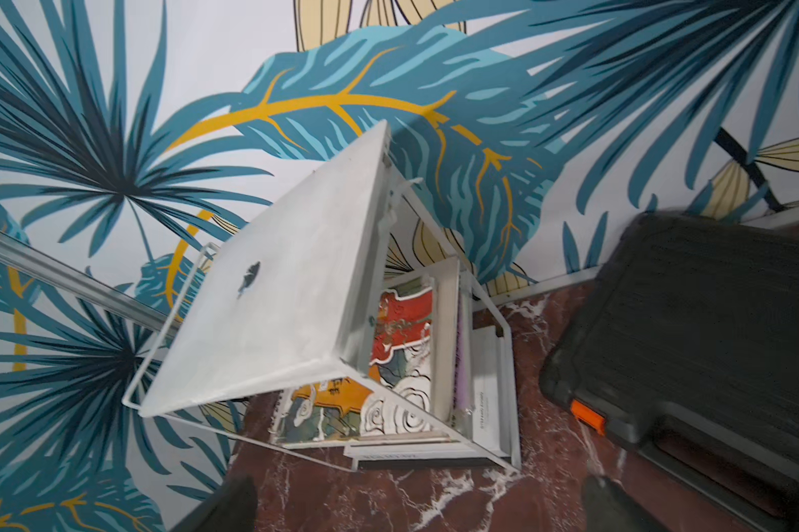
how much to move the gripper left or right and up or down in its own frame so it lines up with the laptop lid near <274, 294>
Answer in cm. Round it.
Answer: 11cm to the left; 3cm down
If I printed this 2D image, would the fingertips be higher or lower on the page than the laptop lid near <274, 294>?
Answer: lower
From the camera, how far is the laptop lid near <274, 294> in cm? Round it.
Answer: 27cm
